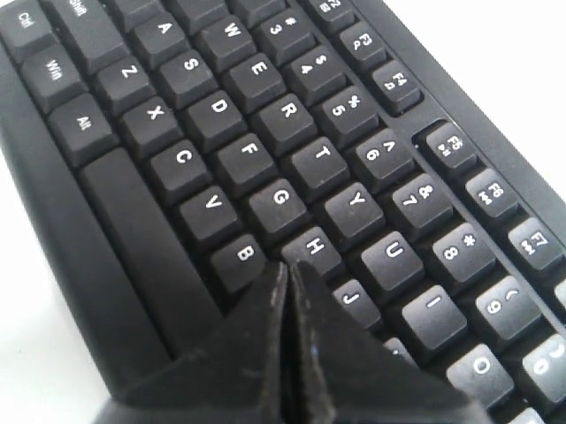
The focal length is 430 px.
Needed: the hand-frame displacement taking the fingertips to the keyboard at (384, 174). Report lengths in meters. A rough figure will do. Number only. Positive means right and up and forward.

[+0.03, +0.03, +0.03]

